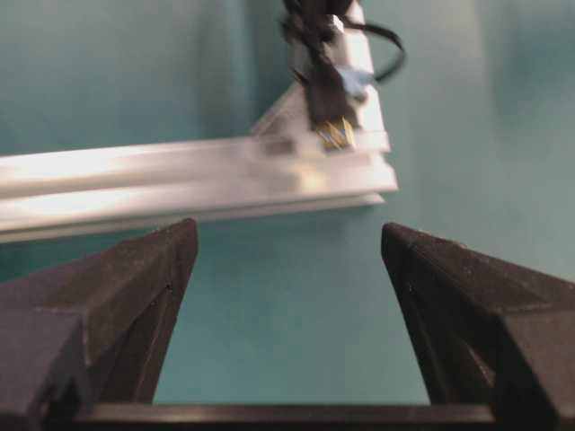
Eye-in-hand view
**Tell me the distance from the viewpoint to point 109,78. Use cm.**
28.0 centimetres

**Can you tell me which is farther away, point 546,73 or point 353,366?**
point 546,73

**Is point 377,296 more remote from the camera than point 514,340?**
yes

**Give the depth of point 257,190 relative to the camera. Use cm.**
24.6 centimetres

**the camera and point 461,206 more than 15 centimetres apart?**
yes

